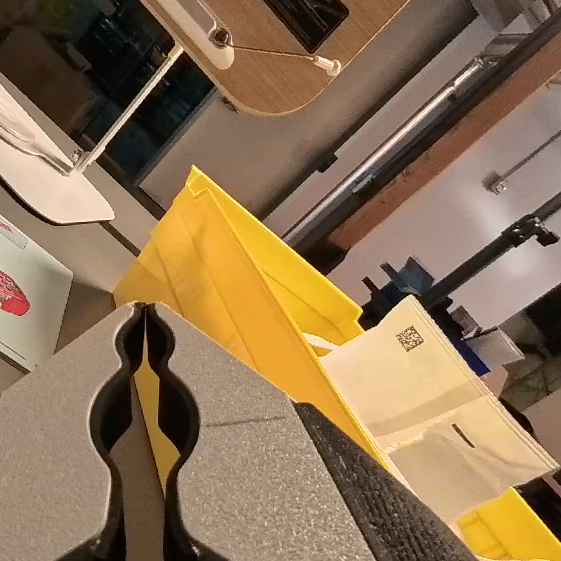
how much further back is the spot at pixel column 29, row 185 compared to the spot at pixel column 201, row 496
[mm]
287 mm
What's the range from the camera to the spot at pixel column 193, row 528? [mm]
68 mm
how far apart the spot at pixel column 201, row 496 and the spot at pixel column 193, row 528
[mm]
6 mm
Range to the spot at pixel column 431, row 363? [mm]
302 mm
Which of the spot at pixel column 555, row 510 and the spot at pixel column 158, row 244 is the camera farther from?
the spot at pixel column 555, row 510
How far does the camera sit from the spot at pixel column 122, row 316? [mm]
117 mm
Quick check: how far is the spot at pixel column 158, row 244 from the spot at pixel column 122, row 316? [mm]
222 mm
